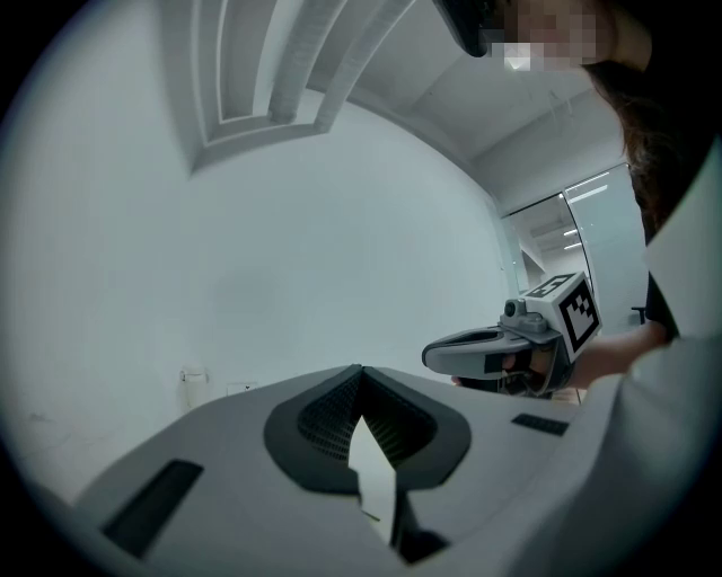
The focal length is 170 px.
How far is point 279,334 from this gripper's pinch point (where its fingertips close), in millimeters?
442

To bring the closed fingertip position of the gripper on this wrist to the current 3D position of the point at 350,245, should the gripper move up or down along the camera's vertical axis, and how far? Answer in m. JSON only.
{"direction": "up", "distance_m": 0.211}

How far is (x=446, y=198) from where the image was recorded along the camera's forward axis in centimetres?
108.7

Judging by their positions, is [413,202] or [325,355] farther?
[413,202]

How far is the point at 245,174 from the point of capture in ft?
1.589

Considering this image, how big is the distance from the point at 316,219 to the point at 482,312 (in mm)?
1172

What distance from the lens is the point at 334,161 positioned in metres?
0.681

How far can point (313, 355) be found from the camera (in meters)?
0.495

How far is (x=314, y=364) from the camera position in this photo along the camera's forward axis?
489mm

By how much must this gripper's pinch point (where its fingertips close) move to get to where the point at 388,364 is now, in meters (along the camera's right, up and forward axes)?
(0.095, -0.245, 0.501)

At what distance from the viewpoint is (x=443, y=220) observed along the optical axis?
1.001 meters

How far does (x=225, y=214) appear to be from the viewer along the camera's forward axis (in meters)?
0.439

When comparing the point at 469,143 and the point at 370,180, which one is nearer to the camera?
the point at 370,180

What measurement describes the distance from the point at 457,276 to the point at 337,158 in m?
0.916

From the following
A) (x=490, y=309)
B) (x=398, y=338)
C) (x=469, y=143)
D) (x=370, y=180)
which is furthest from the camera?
(x=469, y=143)

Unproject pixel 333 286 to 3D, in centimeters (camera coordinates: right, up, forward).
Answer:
(-9.6, -0.1, 57.2)

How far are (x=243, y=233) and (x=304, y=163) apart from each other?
0.401 m

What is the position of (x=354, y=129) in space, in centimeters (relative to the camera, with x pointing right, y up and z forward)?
(-4.1, 94.5, 80.2)

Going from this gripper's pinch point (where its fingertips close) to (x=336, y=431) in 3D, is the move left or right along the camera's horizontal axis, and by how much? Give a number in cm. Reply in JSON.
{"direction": "left", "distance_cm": 2.1}

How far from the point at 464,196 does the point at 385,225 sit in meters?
1.110

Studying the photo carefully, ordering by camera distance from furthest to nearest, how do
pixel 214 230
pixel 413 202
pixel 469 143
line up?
pixel 469 143, pixel 413 202, pixel 214 230

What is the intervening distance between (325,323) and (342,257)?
244mm

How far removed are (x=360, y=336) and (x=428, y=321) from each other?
356 millimetres

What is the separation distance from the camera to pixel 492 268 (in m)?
1.254

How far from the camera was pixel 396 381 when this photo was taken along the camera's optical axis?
0.083 m

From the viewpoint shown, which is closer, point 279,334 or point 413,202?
point 279,334

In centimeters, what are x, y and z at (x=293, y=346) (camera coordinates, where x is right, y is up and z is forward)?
(-20.3, -18.1, 47.5)
